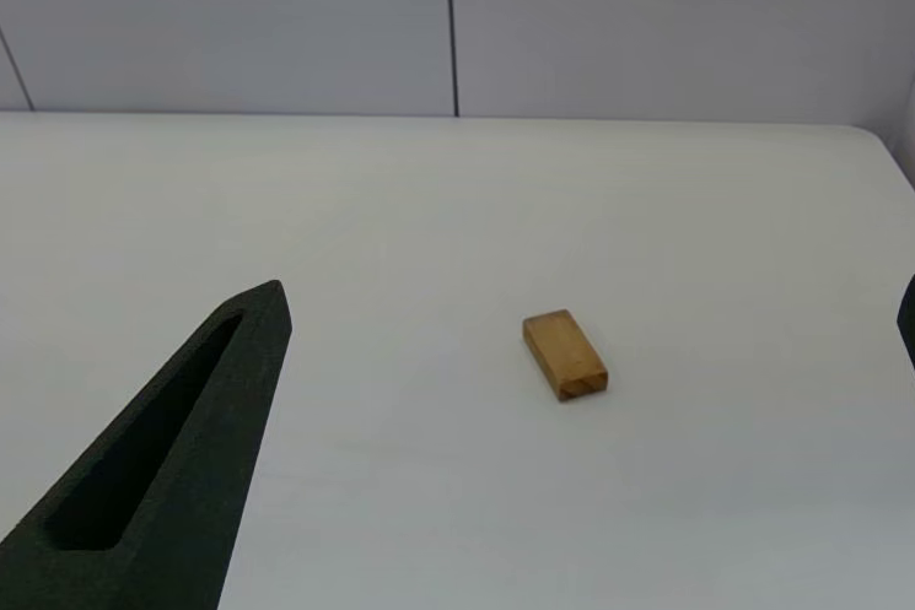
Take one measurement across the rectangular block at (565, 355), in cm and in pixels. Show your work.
True span ≈ 5.5 cm
Edges: (542, 314), (588, 395)
Span in pixels = √((588 - 542)² + (395 - 314)²) = 93 px
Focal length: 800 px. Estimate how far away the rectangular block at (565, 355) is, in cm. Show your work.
Depth = focal length · true span / span in pixels = 800 · 5.5 / 93 = 47.3 cm
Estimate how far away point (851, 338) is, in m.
0.478
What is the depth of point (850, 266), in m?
0.538
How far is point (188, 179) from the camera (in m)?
0.644
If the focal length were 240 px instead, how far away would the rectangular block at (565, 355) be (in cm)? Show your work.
Depth = focal length · true span / span in pixels = 240 · 5.5 / 93 = 14.2 cm
